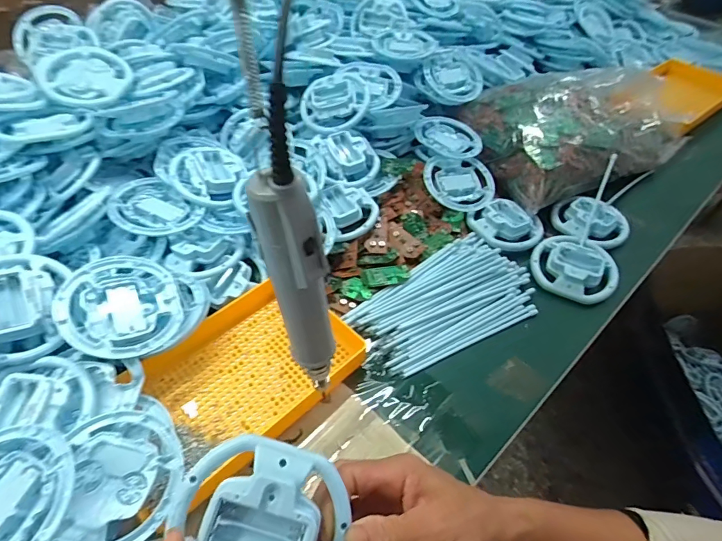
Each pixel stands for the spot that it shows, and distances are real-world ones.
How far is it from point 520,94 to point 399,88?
183 mm

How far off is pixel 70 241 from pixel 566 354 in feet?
1.90

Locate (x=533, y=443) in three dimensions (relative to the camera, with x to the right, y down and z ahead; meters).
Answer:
(0.474, 0.476, 1.165)

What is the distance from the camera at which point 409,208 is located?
23.70 inches

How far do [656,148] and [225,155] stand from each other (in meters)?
0.61

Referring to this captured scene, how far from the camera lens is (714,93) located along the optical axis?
0.63 m

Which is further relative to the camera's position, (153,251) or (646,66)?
(646,66)

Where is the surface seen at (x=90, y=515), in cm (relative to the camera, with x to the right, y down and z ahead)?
(-20.4, 18.4, 31.9)

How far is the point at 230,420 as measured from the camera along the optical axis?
0.41 m

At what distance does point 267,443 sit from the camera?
10.29 inches

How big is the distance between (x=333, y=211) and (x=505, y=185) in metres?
0.26

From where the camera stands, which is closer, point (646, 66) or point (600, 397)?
point (646, 66)

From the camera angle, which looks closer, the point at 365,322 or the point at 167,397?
the point at 167,397

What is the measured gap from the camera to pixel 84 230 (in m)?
0.48

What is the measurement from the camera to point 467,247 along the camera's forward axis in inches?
22.28

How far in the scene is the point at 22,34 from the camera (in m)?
0.63

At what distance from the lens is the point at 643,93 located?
23.77 inches

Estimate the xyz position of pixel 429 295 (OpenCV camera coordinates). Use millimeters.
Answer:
(84, 30, 518)

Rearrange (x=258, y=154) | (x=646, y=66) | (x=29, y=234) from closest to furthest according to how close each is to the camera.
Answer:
(x=29, y=234)
(x=258, y=154)
(x=646, y=66)

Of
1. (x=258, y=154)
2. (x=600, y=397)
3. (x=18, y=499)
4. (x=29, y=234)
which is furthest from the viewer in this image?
(x=600, y=397)

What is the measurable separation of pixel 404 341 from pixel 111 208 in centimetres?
37.2

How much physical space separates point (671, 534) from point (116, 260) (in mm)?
517

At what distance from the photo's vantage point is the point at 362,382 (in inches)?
18.32
